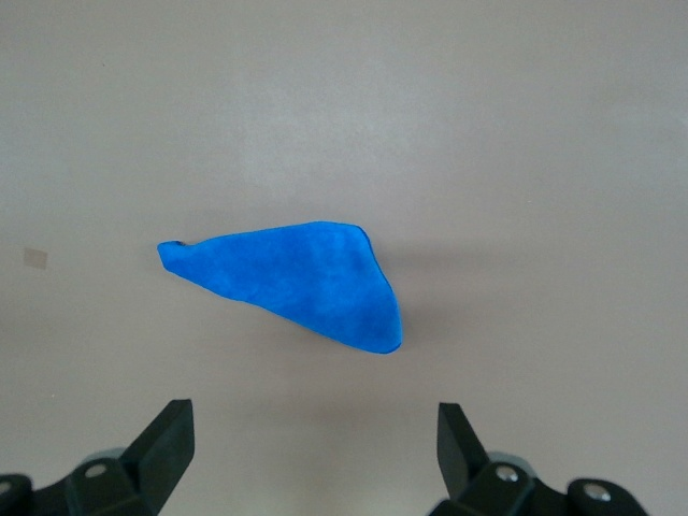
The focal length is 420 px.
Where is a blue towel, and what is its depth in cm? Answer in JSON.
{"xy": [314, 273], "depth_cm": 52.0}
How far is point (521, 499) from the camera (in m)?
0.095
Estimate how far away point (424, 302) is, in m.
0.547
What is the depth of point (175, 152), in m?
0.511
